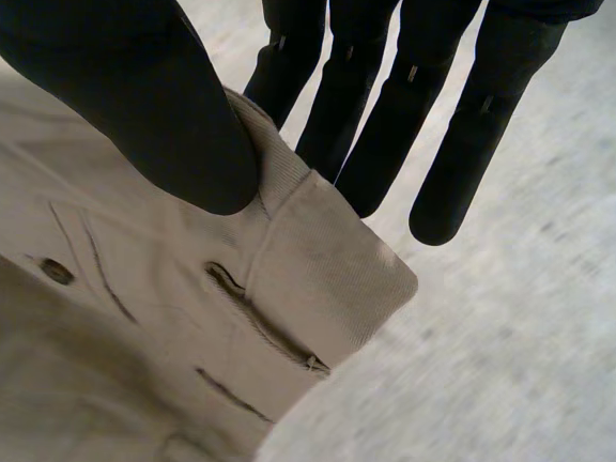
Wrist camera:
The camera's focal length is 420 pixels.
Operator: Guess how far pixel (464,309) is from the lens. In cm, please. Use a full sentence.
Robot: Pixel (464,309) lies at roughly 53.3 centimetres from the camera.
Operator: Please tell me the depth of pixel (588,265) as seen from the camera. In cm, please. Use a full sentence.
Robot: Pixel (588,265) appears at a camera distance of 56.2 centimetres.
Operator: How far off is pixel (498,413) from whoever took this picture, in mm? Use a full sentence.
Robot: In camera coordinates, pixel (498,413) has a depth of 483 millimetres.
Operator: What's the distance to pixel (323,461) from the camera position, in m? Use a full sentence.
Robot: Relative to the camera, pixel (323,461) sits at a depth of 0.452 metres.
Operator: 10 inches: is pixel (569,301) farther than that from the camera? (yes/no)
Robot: yes
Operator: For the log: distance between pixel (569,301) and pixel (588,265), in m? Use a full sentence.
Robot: Between pixel (569,301) and pixel (588,265), the distance is 0.061 metres.
